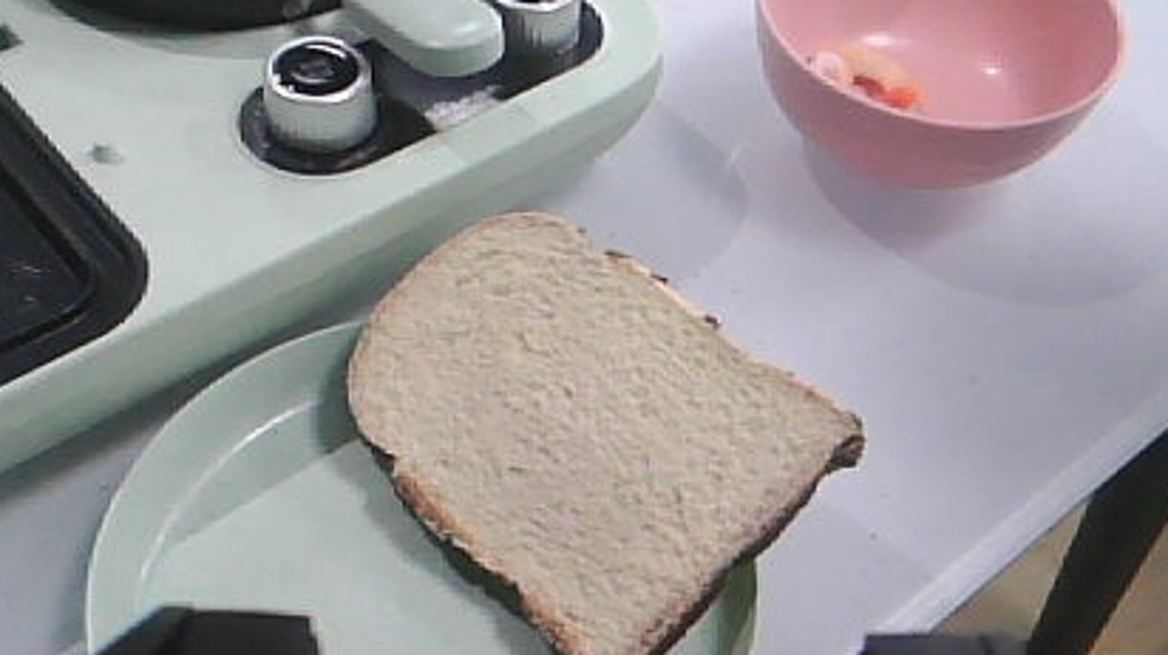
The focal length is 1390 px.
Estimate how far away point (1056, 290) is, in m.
0.502
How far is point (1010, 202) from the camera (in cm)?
52.9
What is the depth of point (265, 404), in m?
0.430
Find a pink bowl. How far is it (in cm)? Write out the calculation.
Position in the image: (1007, 35)
Edges: (761, 45), (1121, 45)
Size in the image = 1121 − 761 = 360 px
True size ≈ 13.2 cm
Depth = focal length × true size ÷ size in the image = 1390 × 13.2 ÷ 360 = 51.0 cm
